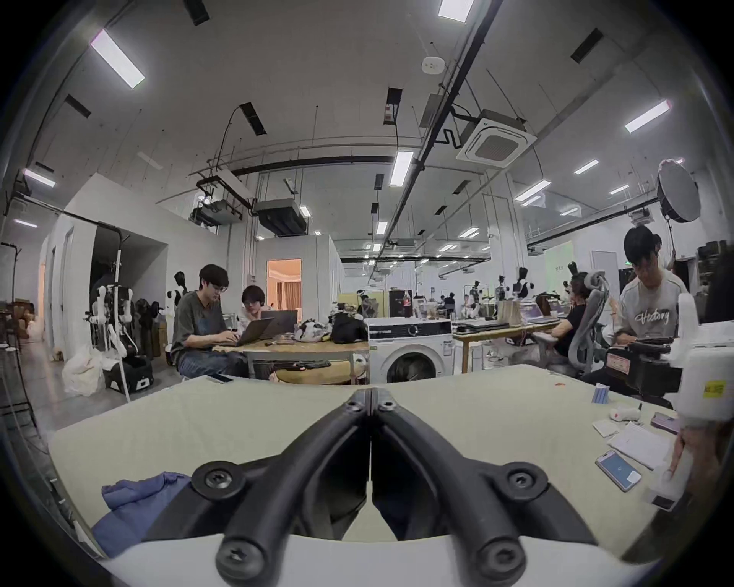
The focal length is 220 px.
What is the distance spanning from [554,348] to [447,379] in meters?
0.968

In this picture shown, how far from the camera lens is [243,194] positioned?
12.728ft

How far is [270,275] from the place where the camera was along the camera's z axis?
248.42 inches

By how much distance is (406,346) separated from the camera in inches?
54.30

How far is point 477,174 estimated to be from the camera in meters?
6.014

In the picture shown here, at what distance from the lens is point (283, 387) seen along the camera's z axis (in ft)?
3.316

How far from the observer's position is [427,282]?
8.333m

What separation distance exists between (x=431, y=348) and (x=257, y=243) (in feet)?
20.599

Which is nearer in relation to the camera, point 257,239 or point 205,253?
point 205,253

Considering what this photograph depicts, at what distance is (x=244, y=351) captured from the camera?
1.151 metres

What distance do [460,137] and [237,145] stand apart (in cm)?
532.6

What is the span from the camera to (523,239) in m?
5.653

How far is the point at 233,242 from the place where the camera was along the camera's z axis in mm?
5357

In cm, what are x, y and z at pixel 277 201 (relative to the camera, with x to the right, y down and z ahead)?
(-219.0, -224.7, 471.0)

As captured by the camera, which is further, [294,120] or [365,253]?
[365,253]

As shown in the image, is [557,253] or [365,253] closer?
[557,253]

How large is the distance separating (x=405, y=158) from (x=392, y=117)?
1953 mm

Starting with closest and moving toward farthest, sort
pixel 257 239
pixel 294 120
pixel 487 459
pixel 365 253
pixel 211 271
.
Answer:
pixel 487 459
pixel 211 271
pixel 294 120
pixel 257 239
pixel 365 253

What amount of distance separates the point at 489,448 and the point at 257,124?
246.91 inches

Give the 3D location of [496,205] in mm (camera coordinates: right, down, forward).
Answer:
(4106, -2832, 5822)

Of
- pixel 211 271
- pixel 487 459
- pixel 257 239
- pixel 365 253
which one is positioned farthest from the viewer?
pixel 365 253

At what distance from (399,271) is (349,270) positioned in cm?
195.9

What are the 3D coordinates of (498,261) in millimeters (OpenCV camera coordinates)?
(4052, -1024, 5910)
